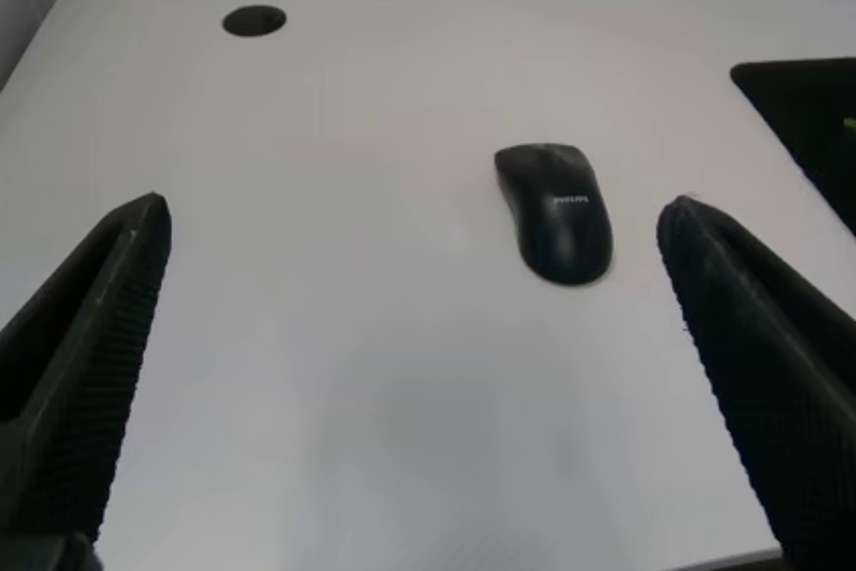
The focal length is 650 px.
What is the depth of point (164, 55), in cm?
56.8
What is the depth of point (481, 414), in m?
0.325
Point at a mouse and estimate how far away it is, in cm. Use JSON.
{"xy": [544, 170], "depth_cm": 40.2}
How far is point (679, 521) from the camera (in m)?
0.287
